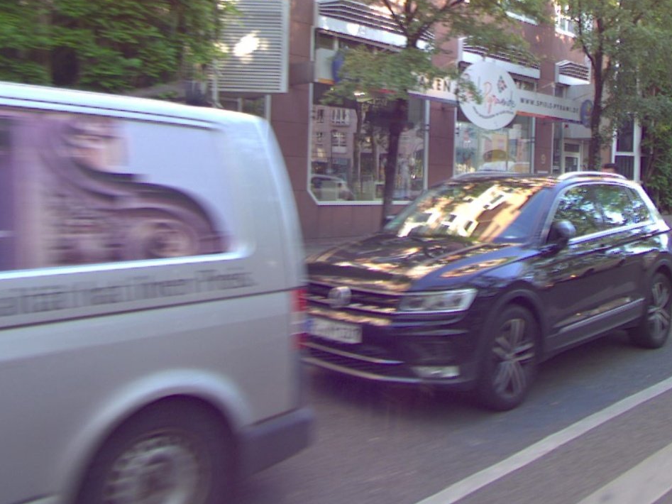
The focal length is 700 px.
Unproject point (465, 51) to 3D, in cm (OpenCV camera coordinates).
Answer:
(338, -499, 1779)

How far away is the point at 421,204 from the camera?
6423 millimetres

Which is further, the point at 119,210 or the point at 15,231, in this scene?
the point at 119,210

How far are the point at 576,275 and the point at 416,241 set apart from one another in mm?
1258

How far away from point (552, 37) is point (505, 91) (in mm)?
5375

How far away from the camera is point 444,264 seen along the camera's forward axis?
15.9ft

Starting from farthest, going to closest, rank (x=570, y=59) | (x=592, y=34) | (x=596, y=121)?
(x=570, y=59) → (x=596, y=121) → (x=592, y=34)

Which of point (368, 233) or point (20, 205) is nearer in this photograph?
point (20, 205)

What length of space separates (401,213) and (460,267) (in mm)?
1821

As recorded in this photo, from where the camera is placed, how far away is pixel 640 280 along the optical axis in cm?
626

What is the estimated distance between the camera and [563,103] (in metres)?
18.8

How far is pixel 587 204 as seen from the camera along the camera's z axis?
6111 mm

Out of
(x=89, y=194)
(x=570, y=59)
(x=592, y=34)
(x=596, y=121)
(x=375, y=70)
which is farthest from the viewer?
(x=570, y=59)

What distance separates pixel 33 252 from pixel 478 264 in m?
2.98

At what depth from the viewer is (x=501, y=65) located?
656 inches

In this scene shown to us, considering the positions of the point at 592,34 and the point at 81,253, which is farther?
the point at 592,34

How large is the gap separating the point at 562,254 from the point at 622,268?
3.01 feet

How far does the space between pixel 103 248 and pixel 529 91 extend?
1656cm

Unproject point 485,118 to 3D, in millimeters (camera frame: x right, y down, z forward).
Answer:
(3536, -3045, 16395)

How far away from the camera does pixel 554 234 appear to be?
5454 mm

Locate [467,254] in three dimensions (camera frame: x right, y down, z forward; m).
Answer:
(0.91, 0.01, 4.86)

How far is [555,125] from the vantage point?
70.6 feet

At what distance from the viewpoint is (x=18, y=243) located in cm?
248
